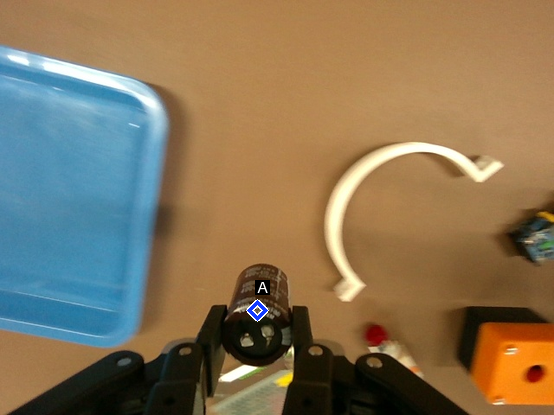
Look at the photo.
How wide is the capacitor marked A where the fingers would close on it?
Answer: About 2.7 centimetres.
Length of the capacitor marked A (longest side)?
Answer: About 5.0 centimetres.
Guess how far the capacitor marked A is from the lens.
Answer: About 13.9 centimetres.
